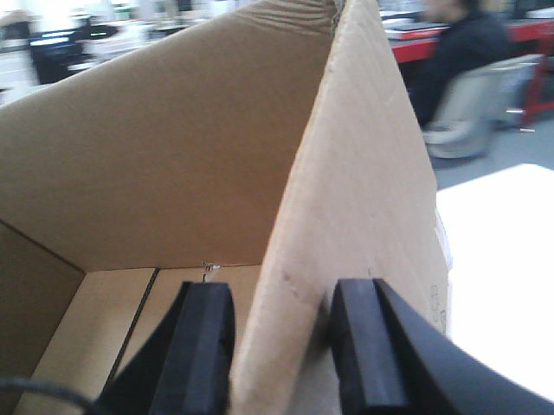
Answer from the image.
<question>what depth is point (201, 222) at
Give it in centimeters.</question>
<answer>About 35.5cm.</answer>
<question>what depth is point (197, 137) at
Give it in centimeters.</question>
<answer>About 26.5cm.</answer>
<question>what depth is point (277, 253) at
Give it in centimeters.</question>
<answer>About 9.7cm.</answer>
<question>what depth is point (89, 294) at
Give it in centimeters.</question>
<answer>About 45.0cm.</answer>
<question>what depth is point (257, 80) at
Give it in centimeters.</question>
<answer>About 22.6cm.</answer>
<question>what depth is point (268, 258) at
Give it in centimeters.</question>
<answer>About 9.7cm.</answer>
